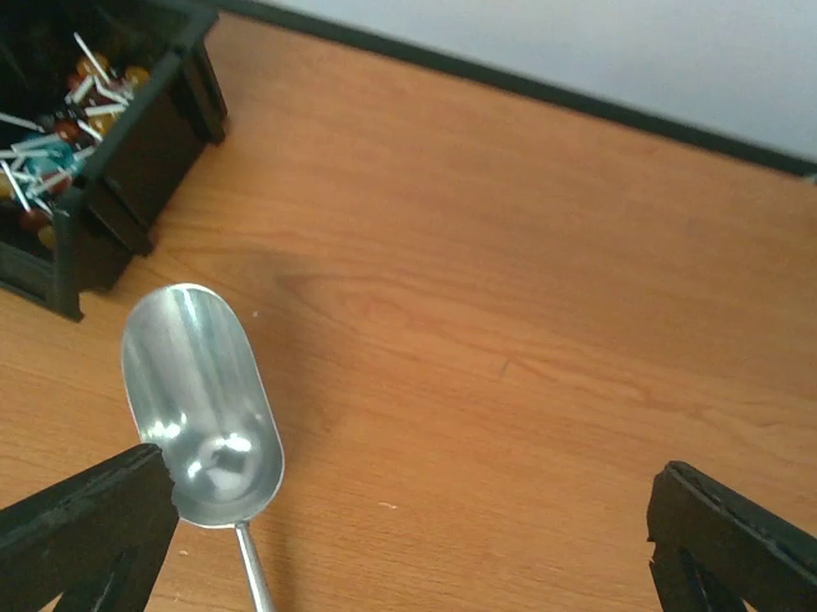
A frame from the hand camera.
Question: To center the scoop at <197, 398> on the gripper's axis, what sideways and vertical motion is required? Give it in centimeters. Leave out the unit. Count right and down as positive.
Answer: -10.7, 7.5

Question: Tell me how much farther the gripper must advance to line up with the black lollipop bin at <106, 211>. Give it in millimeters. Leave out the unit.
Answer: 175

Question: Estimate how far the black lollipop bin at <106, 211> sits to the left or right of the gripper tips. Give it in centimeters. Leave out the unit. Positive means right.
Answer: -15.9

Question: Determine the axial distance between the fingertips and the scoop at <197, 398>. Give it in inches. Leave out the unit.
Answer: 5.0

